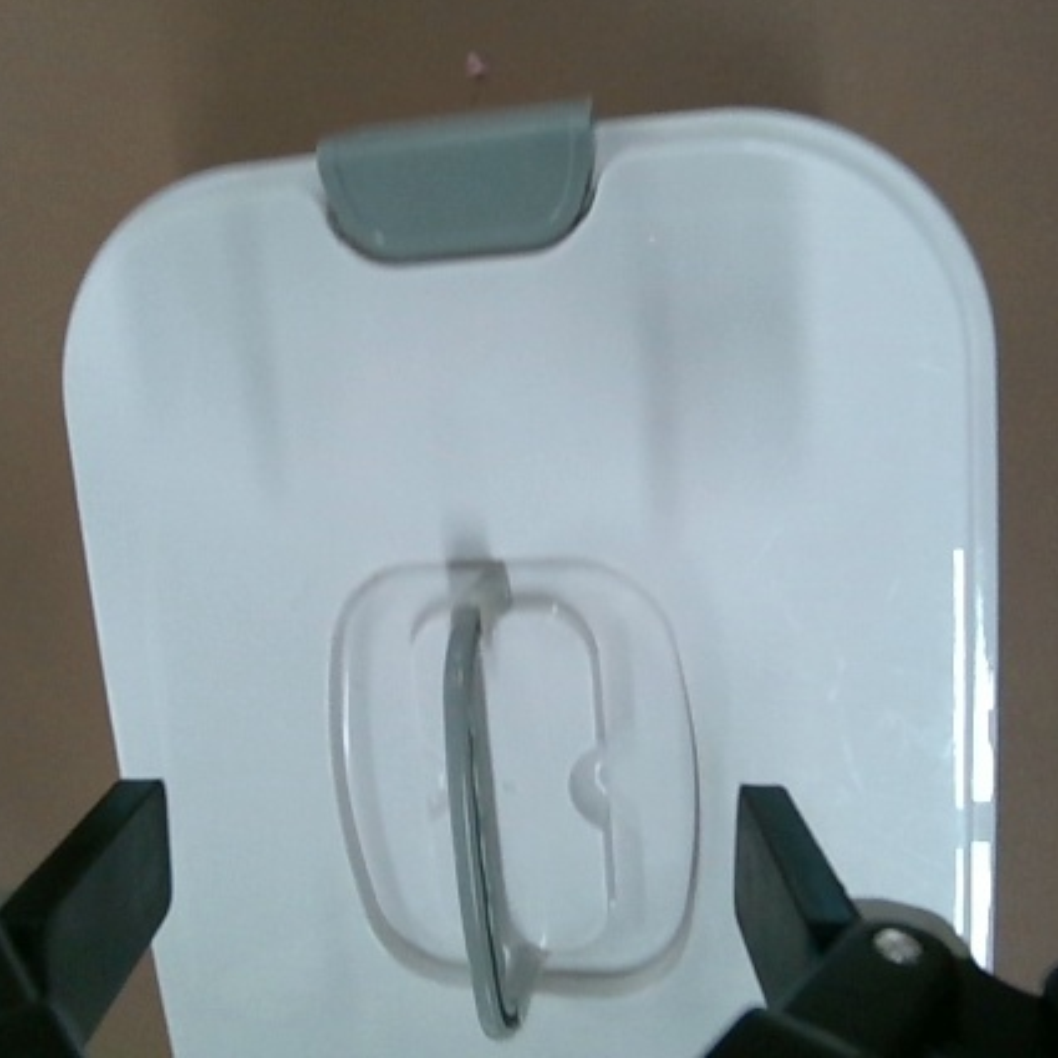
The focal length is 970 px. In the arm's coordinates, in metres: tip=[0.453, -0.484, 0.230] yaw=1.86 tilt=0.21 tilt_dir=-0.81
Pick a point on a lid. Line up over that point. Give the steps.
Lid: at (501, 558)
Spot straight below the gripper: (535, 653)
Offset right in the picture ≈ -0.008 m
Offset up in the picture ≈ 0.025 m
Picture right, in the arm's axes = (cos(yaw), sin(yaw)) = (cos(1.86), sin(1.86)) = (-0.285, 0.958)
Picture up, in the arm's axes = (-sin(yaw), cos(yaw)) = (-0.958, -0.285)
Move = offset right * picture right + offset up * picture up = -0.008 * (-0.285, 0.958) + 0.025 * (-0.958, -0.285) = (-0.022, -0.015) m
Goal = tip + move = (0.453, -0.484) + (-0.022, -0.015) = (0.431, -0.499) m
Distance to move = sqrt((-0.022)^2 + (-0.015)^2) = 0.027 m
Lined up before the move (within 0.02 m)? 0.027 >= 0.02, so no
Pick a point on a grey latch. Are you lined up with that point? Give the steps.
Grey latch: at (474, 185)
Spot straight below the gripper: (535, 653)
Offset right in the picture ≈ -0.011 m
Offset up in the picture ≈ 0.115 m
Picture right, in the arm's axes = (cos(yaw), sin(yaw)) = (cos(1.86), sin(1.86)) = (-0.285, 0.958)
Picture up, in the arm's axes = (-sin(yaw), cos(yaw)) = (-0.958, -0.285)
Move = offset right * picture right + offset up * picture up = -0.011 * (-0.285, 0.958) + 0.115 * (-0.958, -0.285) = (-0.107, -0.043) m
Goal = tip + move = (0.453, -0.484) + (-0.107, -0.043) = (0.346, -0.527) m
Distance to move = sqrt((-0.107)^2 + (-0.043)^2) = 0.115 m
Lined up (within 0.02 m)? 0.115 >= 0.02, so no
